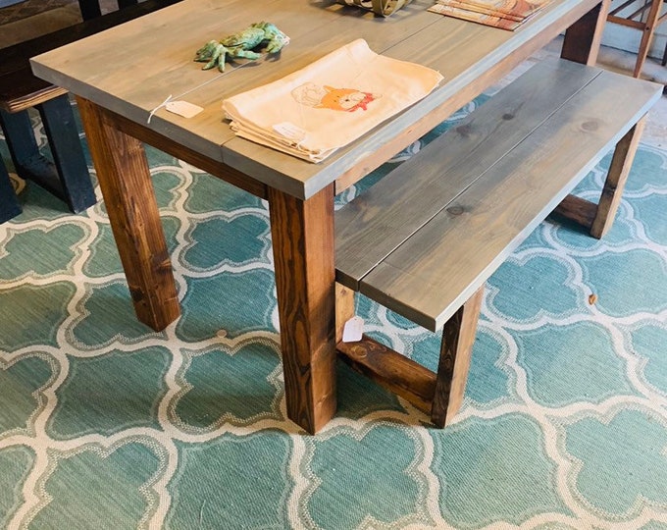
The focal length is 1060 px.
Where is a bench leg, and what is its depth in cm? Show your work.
Location: (455, 359)
Opposite edges: (438, 426), (483, 286)
Size in pixels = sqrt((483 - 438)^2 + (426 - 286)^2) = 147 px
Actual size: about 35.2 cm
Depth = focal length * actual size / size in pixels = 1060 * 35.2 / 147 = 253.8 cm
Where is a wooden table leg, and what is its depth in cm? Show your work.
Location: (306, 303)
Opposite edges: (300, 199), (312, 433)
Size in pixels = sqrt((312 - 300)^2 + (433 - 199)^2) = 234 px
Actual size: about 53.2 cm
Depth = focal length * actual size / size in pixels = 1060 * 53.2 / 234 = 241.0 cm
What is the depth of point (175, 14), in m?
2.697
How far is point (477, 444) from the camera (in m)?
2.648
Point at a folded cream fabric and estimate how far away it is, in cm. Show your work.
Location: (329, 102)
Opposite edges: (232, 128), (438, 73)
Size in pixels = sqrt((438 - 232)^2 + (128 - 73)^2) = 213 px
Actual size: about 46.1 cm
Depth = focal length * actual size / size in pixels = 1060 * 46.1 / 213 = 229.4 cm
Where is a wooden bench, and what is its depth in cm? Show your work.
Location: (480, 213)
Opposite edges: (344, 360), (609, 72)
Size in pixels = sqrt((609 - 344)^2 + (360 - 72)^2) = 391 px
Actual size: about 98.9 cm
Depth = focal length * actual size / size in pixels = 1060 * 98.9 / 391 = 268.1 cm
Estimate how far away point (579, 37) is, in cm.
321.3
